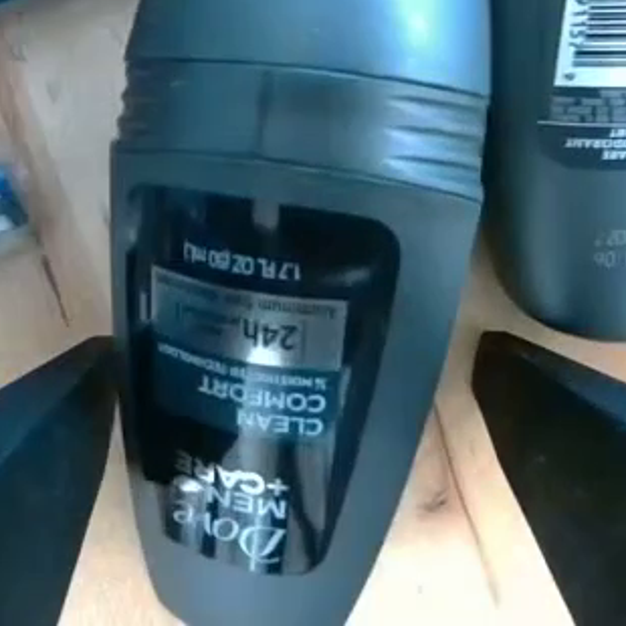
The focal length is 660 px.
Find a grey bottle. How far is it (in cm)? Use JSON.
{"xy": [297, 192], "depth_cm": 6.6}
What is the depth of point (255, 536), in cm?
7.9
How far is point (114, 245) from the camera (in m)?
0.08
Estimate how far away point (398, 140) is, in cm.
6.5
